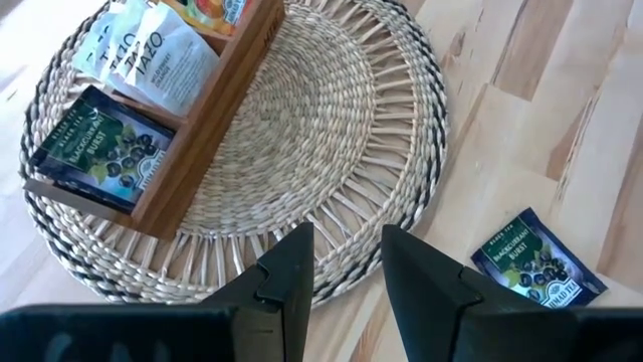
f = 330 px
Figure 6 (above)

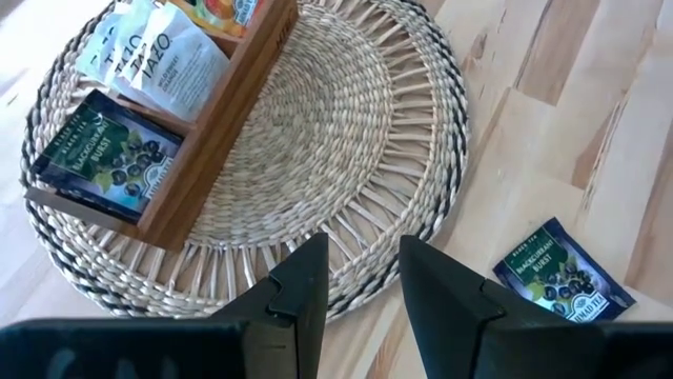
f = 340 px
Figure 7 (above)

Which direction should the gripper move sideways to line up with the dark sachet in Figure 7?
left
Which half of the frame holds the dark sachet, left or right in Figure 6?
left
